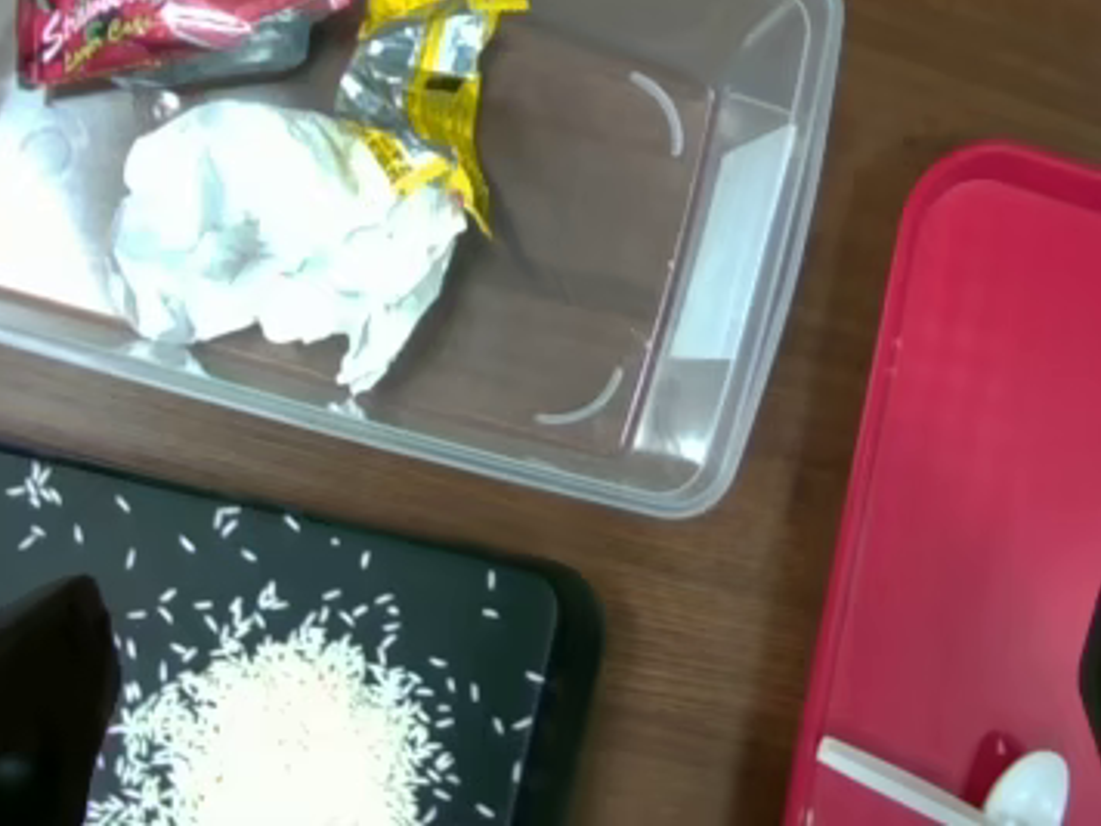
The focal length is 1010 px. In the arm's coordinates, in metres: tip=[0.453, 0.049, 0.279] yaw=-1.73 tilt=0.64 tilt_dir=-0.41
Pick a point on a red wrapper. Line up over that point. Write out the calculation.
Red wrapper: at (128, 10)
Going straight down, the gripper lands at: (463, 477)
Gap right in the image ≈ -0.123 m
Gap up in the image ≈ 0.161 m
Image right, in the arm's axes = (cos(yaw), sin(yaw)) = (cos(-1.73), sin(-1.73)) = (-0.159, -0.987)
Image up, in the arm's axes = (-sin(yaw), cos(yaw)) = (0.987, -0.159)
Move = gap right · image right + gap up · image up = -0.123 · (-0.159, -0.987) + 0.161 · (0.987, -0.159) = (0.178, 0.096) m
Target = tip + move = (0.453, 0.049) + (0.178, 0.096) = (0.631, 0.145) m
Distance to move = √(0.178² + 0.096²) = 0.202 m
Already lined up (within 0.02 m)? 0.202 ≥ 0.02, so no
